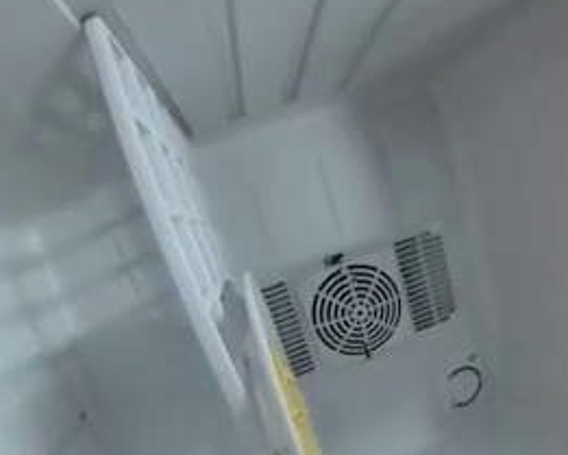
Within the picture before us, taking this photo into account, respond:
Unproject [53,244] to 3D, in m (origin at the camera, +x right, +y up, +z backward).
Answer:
(-0.194, -0.005, -0.251)

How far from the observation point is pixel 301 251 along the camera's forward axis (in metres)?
0.272

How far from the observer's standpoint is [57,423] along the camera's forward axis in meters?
0.187

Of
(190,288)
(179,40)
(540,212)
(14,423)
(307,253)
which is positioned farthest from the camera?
(307,253)

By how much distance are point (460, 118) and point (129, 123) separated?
0.253 m

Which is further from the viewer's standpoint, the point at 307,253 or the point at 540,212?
the point at 307,253

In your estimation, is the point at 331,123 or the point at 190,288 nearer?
the point at 190,288

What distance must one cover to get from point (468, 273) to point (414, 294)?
0.194ft

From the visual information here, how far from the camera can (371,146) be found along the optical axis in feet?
0.916

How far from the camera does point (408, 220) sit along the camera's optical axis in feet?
0.921

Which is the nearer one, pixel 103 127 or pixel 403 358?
pixel 103 127

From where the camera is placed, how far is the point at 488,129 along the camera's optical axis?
9.09 inches

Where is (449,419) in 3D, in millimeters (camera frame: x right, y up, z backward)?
(175, -191, -278)

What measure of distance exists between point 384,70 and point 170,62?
0.510 ft

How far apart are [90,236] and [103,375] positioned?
123 mm

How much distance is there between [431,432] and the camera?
0.274 meters

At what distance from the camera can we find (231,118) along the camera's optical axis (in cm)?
24.1

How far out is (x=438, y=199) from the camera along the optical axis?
0.283 metres

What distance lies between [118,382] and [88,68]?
9.81 inches

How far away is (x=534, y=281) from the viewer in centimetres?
21.8

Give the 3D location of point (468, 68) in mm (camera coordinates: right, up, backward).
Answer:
(134, 125, -228)

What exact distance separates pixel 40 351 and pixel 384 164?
0.316m

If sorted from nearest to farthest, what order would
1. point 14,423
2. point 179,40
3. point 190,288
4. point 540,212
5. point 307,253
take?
point 190,288 < point 179,40 < point 14,423 < point 540,212 < point 307,253
